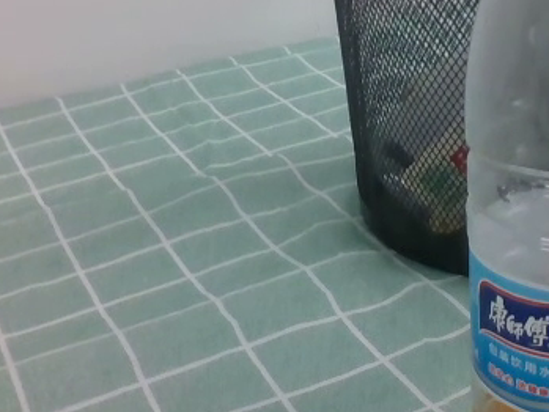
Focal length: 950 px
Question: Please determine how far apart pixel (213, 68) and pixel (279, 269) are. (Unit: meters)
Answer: 0.31m

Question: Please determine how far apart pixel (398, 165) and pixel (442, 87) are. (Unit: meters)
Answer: 0.05m

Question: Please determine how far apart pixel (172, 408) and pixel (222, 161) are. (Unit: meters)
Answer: 0.23m

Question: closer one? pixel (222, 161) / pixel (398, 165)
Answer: pixel (398, 165)

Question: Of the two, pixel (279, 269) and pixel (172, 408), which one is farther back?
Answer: pixel (279, 269)

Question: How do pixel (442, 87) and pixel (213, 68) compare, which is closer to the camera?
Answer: pixel (442, 87)

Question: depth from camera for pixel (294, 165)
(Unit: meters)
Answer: 0.56m

